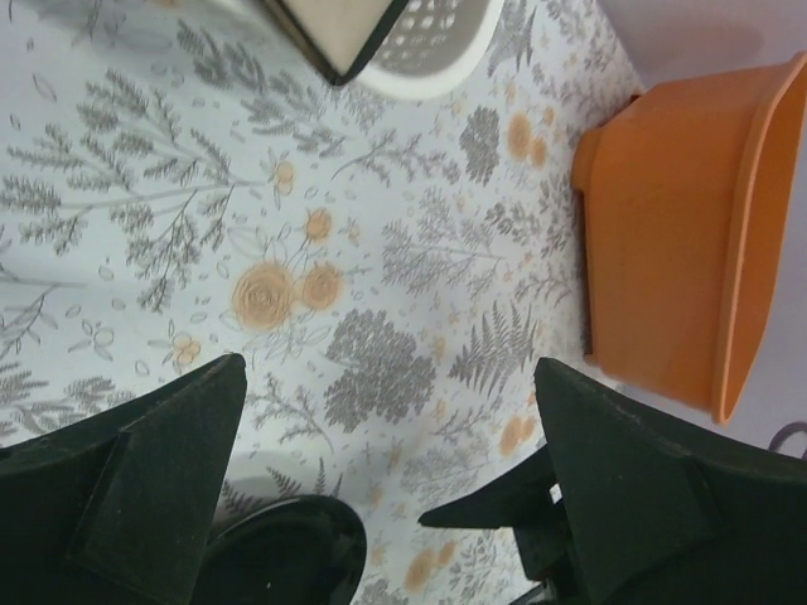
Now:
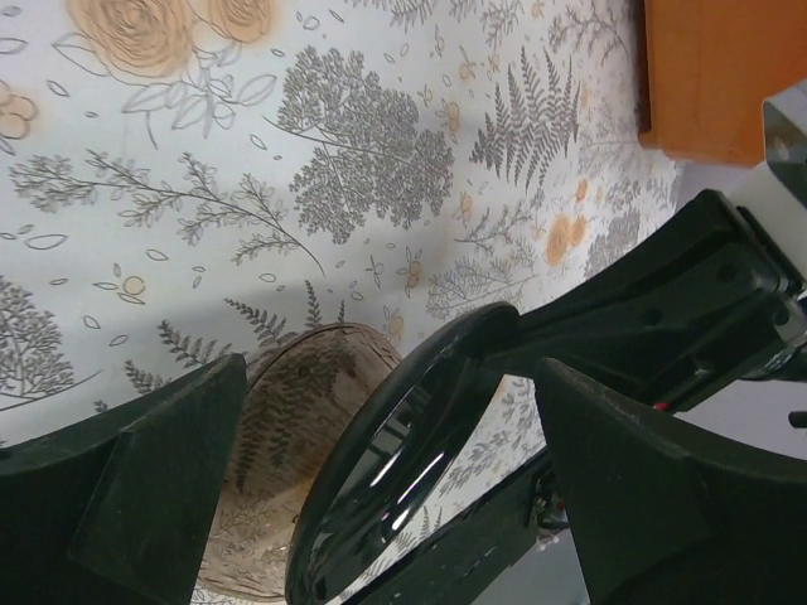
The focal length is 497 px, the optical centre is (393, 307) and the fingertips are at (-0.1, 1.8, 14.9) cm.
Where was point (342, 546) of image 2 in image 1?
out of view
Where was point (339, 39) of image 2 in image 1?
[373, 304]
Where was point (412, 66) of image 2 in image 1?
[417, 316]
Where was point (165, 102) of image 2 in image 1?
[265, 344]
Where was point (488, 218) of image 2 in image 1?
[456, 417]
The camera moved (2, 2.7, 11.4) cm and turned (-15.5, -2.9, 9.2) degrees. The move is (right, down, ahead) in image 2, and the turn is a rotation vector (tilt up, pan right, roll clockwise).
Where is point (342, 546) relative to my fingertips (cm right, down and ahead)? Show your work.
Same point in image 1: out of view, so can't triangulate
Estimated depth ≈ 19.4 cm
Right of the camera = (x − centre x) × depth / focal length = (342 − 393) × 19.4 / 497 = -2.0 cm
Down from the camera = (y − centre y) × depth / focal length = (546 − 307) × 19.4 / 497 = 9.3 cm
From the fingertips = (right, down, depth) − fingertips = (-2.0, 9.3, 19.4) − (-0.1, 1.8, 14.9) = (-1.9, 7.5, 4.5) cm
Between the fingers? no
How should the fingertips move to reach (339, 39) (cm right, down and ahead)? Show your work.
Same point in image 1: (373, 304)
Lens distortion: small
With the camera's turn undone = (373, 304) rotated by (15.5, 2.9, -9.2) degrees = (387, 168)
Shift in y = 168 − 39 = 129 px
Pixels from centre = 168 − 307 = -139 px
Depth = (focal length × move down − pixels from centre × move ahead) / shift = (497 × 2.7 − (-139) × 11.4) / 129 = (1341.9 − (-1584.6)) / 129 = 2926.5 / 129 = 22.7 cm
Right of the camera = (x − centre x) × depth / focal length = (339 − 393) × 22.7 / 497 = -2.5 cm
Down from the camera = (y − centre y) × depth / focal length = (39 − 307) × 22.7 / 497 = -12.2 cm
From the fingertips = (right, down, depth) − fingertips = (-2.5, -12.2, 22.7) − (-0.1, 1.8, 14.9) = (-2.4, -14.0, 7.8) cm
Between the fingers? no
